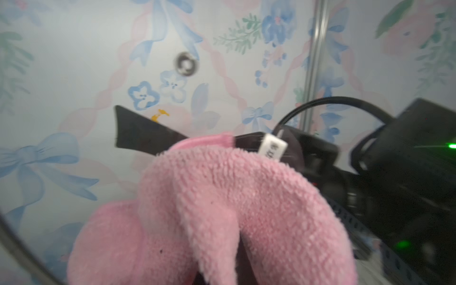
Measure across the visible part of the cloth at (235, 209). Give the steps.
Real size ≈ 12.0 cm
Edge pixels: (97, 209), (331, 209)
Size in the image = 331 - 97 = 234 px
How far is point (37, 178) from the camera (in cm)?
31.0
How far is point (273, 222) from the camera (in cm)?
6.8
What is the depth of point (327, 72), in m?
0.593
